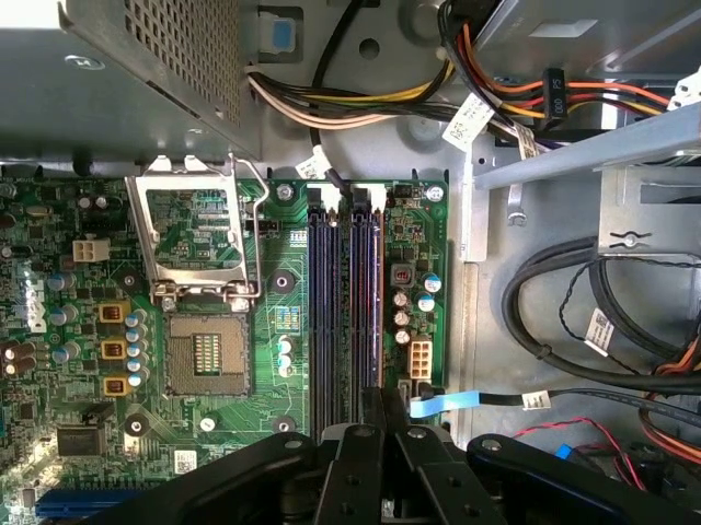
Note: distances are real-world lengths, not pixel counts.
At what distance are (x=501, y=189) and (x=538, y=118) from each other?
4.4cm

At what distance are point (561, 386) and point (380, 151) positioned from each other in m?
0.156

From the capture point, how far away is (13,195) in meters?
0.204

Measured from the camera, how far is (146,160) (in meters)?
0.203

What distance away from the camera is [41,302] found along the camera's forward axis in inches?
8.29

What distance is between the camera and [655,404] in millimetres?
203

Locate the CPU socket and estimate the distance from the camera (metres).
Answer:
[205,356], 0.215 metres

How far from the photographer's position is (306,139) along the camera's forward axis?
0.214 meters

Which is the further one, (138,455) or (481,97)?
(138,455)

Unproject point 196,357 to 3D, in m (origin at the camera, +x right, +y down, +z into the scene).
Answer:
(-0.077, 0.045, 0.214)

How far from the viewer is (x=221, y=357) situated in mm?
214

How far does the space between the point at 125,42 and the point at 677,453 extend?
0.835 feet

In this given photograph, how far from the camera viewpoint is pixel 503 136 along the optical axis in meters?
0.202

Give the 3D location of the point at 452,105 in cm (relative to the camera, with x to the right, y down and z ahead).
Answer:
(4.8, -7.7, 20.4)

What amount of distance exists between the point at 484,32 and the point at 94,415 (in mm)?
242

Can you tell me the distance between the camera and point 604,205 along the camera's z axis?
168mm

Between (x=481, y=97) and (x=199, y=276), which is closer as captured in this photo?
(x=481, y=97)
